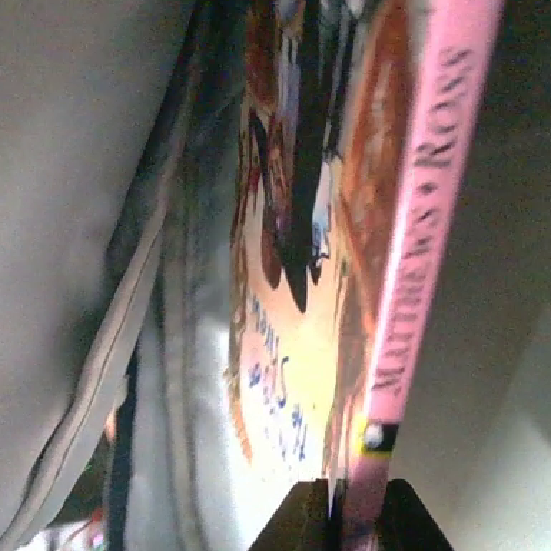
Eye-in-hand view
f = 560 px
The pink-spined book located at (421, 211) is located 5.8 cm from the end effector's fingertips.
